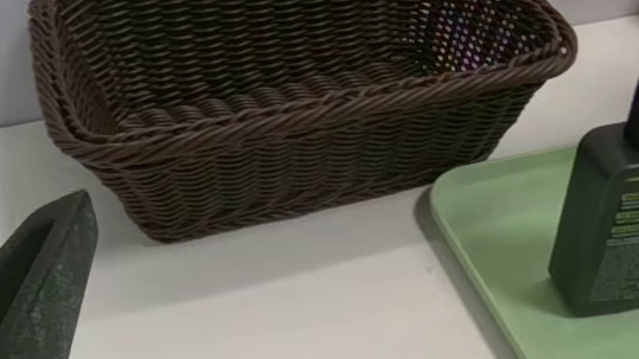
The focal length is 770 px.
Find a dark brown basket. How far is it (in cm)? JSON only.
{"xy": [274, 77], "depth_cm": 56.5}
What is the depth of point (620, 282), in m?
0.39
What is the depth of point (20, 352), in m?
0.09
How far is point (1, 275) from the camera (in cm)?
9.6
